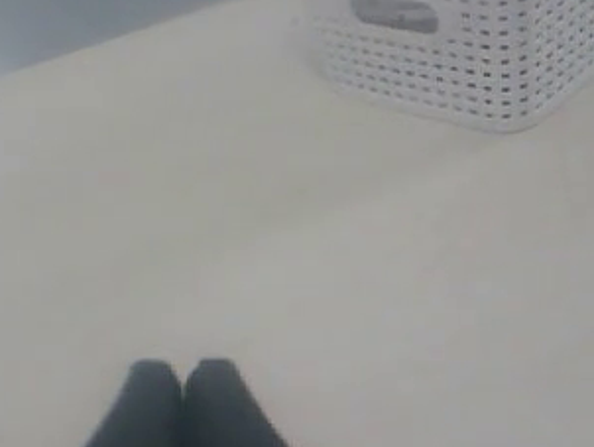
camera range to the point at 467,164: 47.8 cm
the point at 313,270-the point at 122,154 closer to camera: the point at 313,270
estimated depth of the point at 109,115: 59.8 cm
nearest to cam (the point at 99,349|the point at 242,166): the point at 99,349
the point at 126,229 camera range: 48.8 cm
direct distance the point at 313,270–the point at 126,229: 10.9 cm
